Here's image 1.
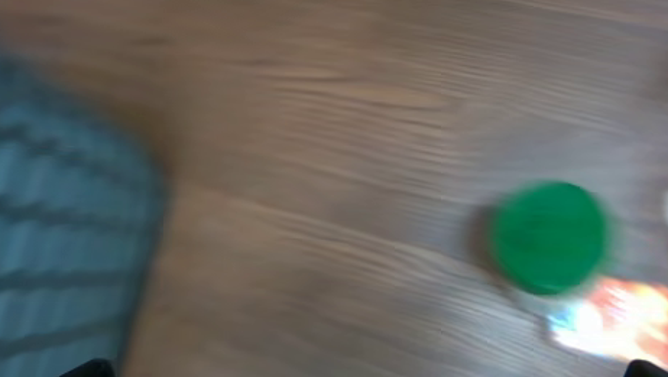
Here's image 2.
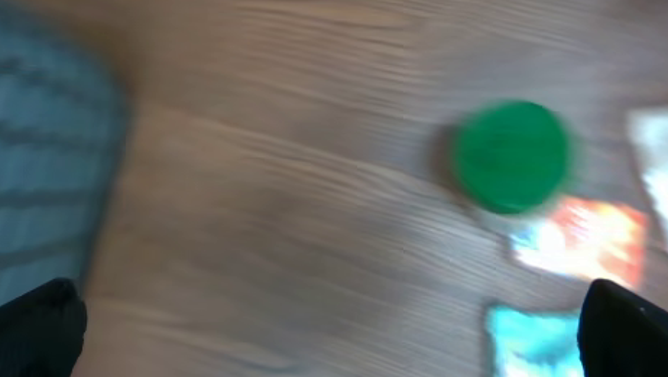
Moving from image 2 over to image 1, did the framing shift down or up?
up
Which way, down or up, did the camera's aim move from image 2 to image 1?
up
